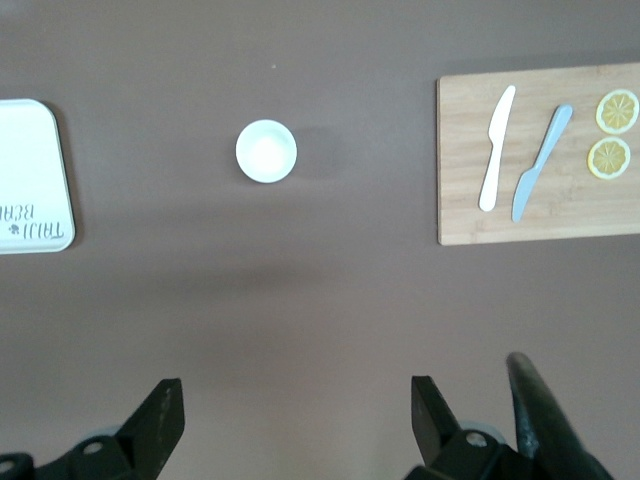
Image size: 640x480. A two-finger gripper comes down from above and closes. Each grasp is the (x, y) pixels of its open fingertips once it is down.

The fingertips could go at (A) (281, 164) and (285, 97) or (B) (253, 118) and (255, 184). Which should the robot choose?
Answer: B

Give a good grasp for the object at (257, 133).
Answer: [[262, 184], [276, 118]]

